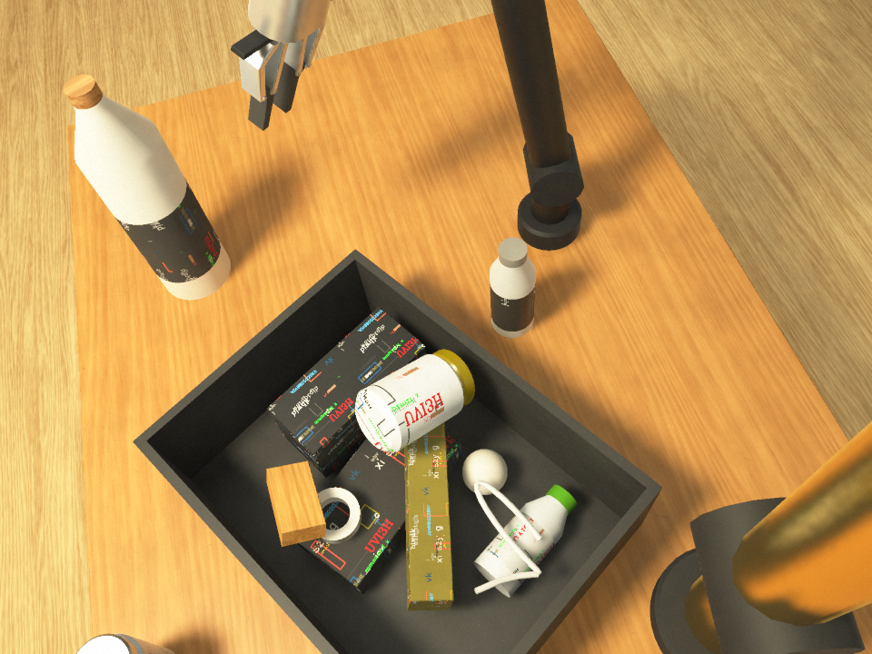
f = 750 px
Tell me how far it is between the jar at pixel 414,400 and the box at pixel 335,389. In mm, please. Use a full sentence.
Measured point to point, the jar at pixel 414,400 and the box at pixel 335,389 are 116 mm apart.
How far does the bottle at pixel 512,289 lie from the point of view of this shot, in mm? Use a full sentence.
The bottle at pixel 512,289 appears at a camera distance of 799 mm.
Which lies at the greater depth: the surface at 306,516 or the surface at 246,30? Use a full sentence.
Of the surface at 306,516 and the surface at 246,30, the camera is farther from the surface at 246,30.
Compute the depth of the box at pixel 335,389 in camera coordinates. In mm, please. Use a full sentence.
From the lens, the box at pixel 335,389 is about 768 mm away.
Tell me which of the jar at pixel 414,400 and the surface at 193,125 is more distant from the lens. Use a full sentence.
When the jar at pixel 414,400 and the surface at 193,125 are compared by camera distance, the farther is the surface at 193,125.
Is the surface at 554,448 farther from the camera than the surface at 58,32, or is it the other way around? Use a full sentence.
Comparing the surface at 58,32 and the surface at 554,448, the more distant object is the surface at 58,32.
